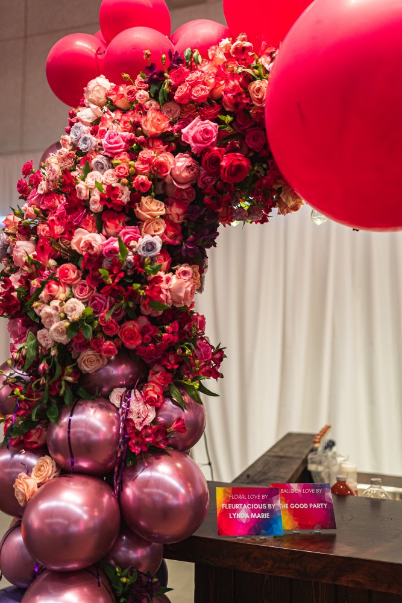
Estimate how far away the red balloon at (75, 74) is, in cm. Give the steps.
Endpoints: (76, 33), (76, 107)
Physical span ≈ 24.5 cm
Apparent span = 107 − 33 = 74 px
Focal length ≈ 560 px
Depth = focal length × physical span / apparent span = 560 × 24.5 / 74 = 185.4 cm
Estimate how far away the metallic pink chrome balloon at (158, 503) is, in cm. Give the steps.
Endpoints: (167, 450), (167, 544)
Physical span ≈ 23.3 cm
Apparent span = 544 − 450 = 94 px
Depth = focal length × physical span / apparent span = 560 × 23.3 / 94 = 138.8 cm
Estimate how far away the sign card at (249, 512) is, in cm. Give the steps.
Endpoints: (216, 512), (281, 512)
Physical span ≈ 18.6 cm
Apparent span = 281 − 216 = 65 px
Depth = focal length × physical span / apparent span = 560 × 18.6 / 65 = 160.2 cm
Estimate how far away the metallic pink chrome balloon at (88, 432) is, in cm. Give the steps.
Endpoints: (84, 400), (84, 474)
Physical span ≈ 18.6 cm
Apparent span = 474 − 400 = 74 px
Depth = focal length × physical span / apparent span = 560 × 18.6 / 74 = 140.8 cm
